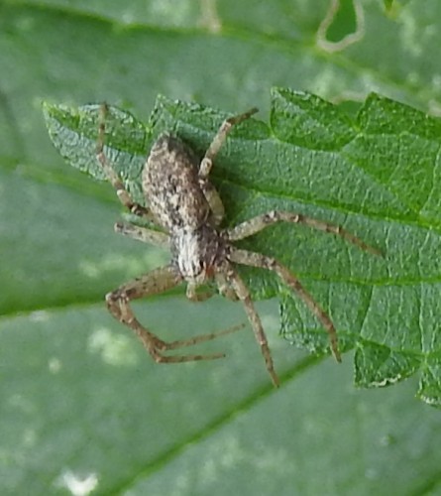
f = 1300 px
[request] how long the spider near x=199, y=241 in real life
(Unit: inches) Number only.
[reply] 0.5
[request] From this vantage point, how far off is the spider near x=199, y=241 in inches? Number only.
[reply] 2.1
